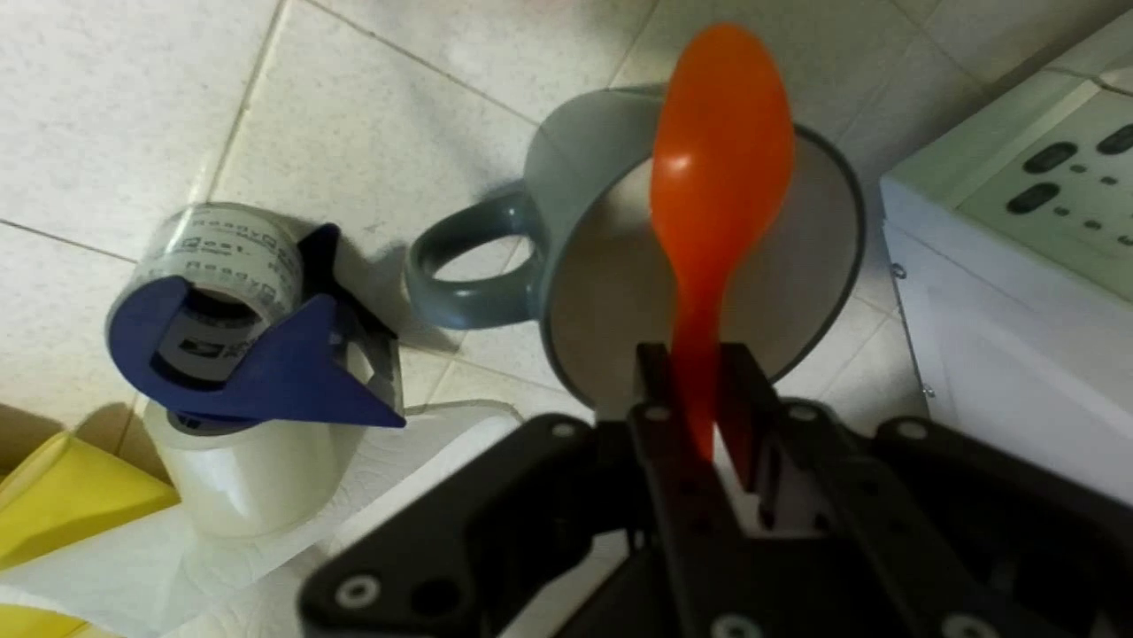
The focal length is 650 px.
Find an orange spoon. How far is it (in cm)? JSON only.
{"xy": [726, 131], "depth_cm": 13.7}
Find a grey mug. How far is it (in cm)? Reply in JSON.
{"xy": [588, 286], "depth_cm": 17.2}
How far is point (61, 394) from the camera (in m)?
0.24
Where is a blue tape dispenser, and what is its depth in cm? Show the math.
Pixel: (195, 346)
Edges: (109, 316), (372, 314)
Size in the image = √((372 − 109)² + (316 − 314)²) = 263 px
Real size ≈ 9.2 cm
Distance from the camera = focal length × real size / size in the image = 650 × 9.2 / 263 = 22.7 cm
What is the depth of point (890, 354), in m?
0.38
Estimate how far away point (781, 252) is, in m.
0.19
